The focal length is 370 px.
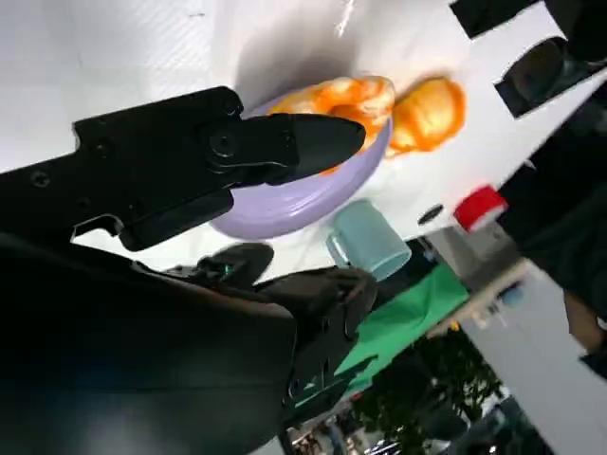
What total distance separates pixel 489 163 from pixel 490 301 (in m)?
2.059

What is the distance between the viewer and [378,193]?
21.27 inches

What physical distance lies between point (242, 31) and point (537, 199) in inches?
42.14

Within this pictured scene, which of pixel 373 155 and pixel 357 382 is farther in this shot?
pixel 357 382

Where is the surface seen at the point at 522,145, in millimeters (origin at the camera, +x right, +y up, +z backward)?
(401, 157, -678)

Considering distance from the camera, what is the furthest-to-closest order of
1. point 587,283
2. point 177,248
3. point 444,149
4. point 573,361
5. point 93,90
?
point 573,361 → point 587,283 → point 444,149 → point 177,248 → point 93,90

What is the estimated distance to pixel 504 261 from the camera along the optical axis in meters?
2.091

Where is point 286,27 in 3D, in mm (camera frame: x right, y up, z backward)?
(-12, 141, -254)

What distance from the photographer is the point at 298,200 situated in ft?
1.357

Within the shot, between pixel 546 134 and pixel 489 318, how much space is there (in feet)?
6.889

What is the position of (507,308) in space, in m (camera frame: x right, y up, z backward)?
(1.299, -0.496, -2.350)

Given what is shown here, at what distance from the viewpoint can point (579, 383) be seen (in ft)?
6.843

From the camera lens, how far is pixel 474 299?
214.8cm

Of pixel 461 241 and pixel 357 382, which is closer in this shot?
pixel 357 382

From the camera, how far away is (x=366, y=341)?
39.87 inches

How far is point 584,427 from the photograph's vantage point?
2.129 meters

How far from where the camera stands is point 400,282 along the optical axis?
3.723ft

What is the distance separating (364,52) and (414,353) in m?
2.290

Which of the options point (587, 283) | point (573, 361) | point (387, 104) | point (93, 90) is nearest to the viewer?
point (93, 90)

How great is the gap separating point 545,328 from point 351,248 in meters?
2.225

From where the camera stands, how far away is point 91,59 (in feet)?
0.677

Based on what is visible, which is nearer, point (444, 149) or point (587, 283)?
point (444, 149)

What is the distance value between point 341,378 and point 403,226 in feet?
2.388
